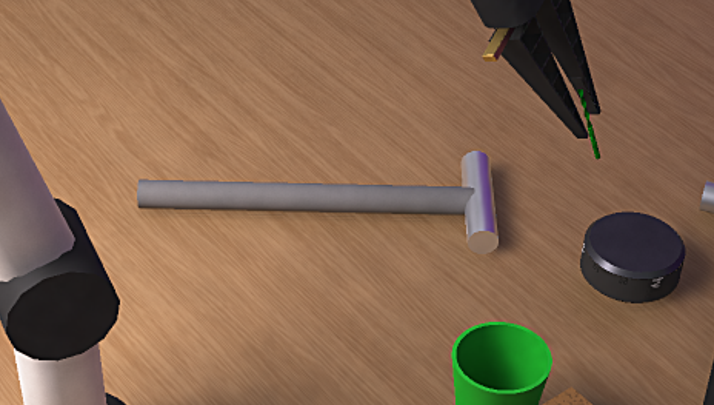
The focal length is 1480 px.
distance from camera to the spot at [596, 368] ... 1.16 m
distance from camera to the spot at [656, 240] ... 1.23 m
distance from camera to the spot at [556, 347] ... 1.18 m
distance from camera to the spot at [300, 196] ... 1.29 m
distance from camera to the spot at [562, 190] ... 1.34 m
distance from camera to the spot at [580, 268] ... 1.25 m
the spot at [556, 347] → the spot at [562, 190] length ... 0.20 m
